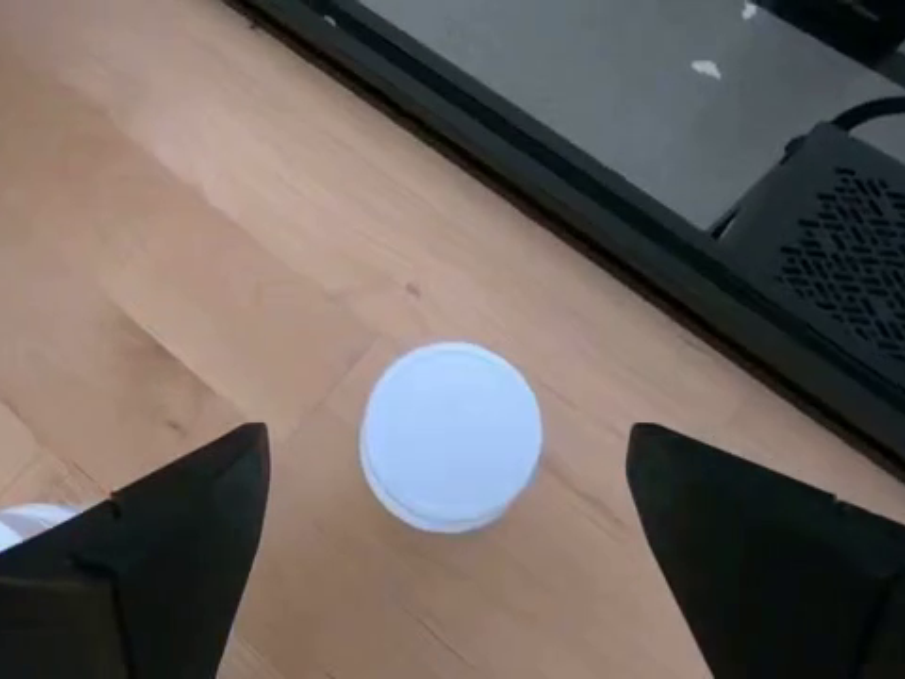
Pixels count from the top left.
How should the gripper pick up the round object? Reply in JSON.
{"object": "round white object", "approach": "from above, jaws on opposite sides", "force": "gentle", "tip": "center it between the jaws before closing"}

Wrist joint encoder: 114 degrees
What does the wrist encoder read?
114 degrees

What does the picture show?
A round white object sits between two dark gripper jaws on a wooden surface, with a black frame and a dark perforated device at the upper right.

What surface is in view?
It is a light brown wooden surface.

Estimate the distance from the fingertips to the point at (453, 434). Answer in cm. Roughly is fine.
1

